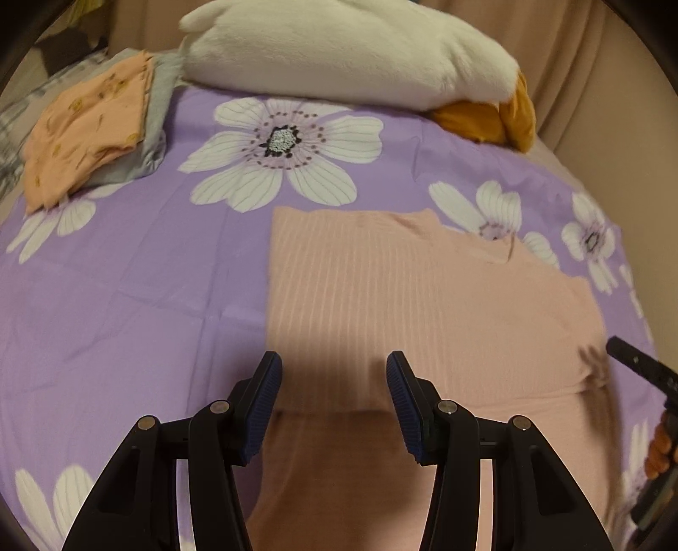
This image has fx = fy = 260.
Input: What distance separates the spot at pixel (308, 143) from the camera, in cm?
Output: 28.0
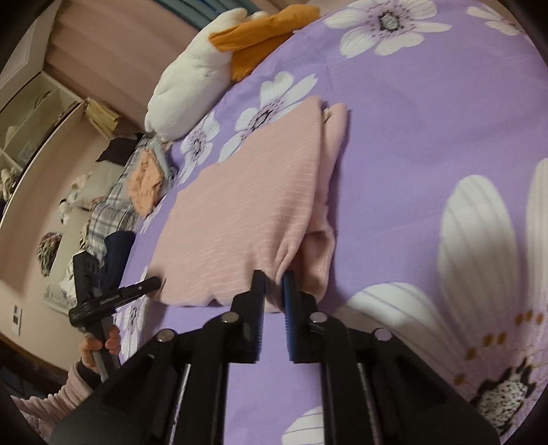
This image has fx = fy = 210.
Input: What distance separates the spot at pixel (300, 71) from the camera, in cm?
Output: 34.0
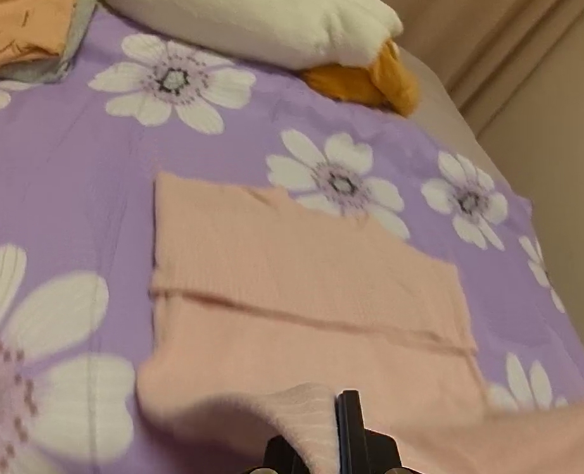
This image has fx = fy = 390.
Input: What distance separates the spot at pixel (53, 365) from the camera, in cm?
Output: 22.0
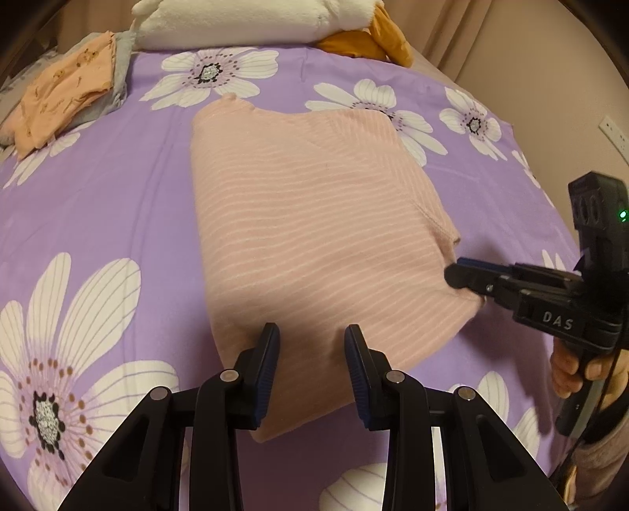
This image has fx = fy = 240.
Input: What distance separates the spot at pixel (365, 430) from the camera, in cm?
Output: 11.3
